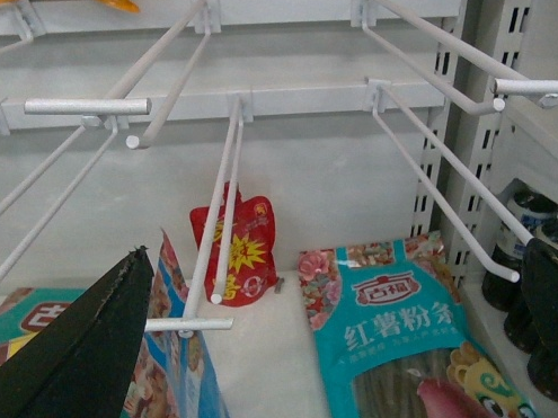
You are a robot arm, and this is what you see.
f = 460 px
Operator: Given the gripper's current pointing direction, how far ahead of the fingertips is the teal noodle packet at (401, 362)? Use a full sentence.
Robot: Depth-wise, along the approach, the teal noodle packet at (401, 362) lies in front of the fingers by 21.7 centimeters.
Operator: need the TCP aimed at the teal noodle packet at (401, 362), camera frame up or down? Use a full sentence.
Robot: Pointing the TCP at the teal noodle packet at (401, 362) means moving it in the image down.
